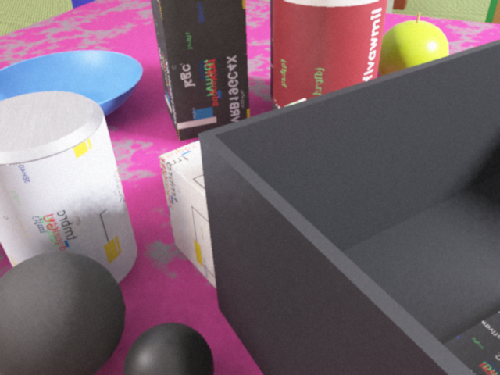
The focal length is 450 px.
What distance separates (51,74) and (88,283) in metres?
0.39

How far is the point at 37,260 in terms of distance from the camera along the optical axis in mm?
216

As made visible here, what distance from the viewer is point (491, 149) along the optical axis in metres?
0.34

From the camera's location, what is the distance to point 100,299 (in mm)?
213

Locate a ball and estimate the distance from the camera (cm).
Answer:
(58, 316), 19.8 cm

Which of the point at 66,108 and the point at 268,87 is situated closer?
the point at 66,108

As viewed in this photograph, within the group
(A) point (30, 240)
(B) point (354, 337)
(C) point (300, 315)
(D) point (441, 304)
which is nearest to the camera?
(B) point (354, 337)

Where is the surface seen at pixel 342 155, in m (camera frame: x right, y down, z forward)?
(0.051, -0.018, 0.250)

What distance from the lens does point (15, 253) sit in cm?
25.0

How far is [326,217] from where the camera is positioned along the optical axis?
0.891 ft

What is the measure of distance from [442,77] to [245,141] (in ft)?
0.43

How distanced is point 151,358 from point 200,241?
8.5cm

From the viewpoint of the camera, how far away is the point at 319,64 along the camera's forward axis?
13.40 inches

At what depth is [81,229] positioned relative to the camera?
24.5 centimetres

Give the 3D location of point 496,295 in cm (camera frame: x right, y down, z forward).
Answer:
(14.6, 6.4, 26.8)

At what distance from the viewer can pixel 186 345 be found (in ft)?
0.67

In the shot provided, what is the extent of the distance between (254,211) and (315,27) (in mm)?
201
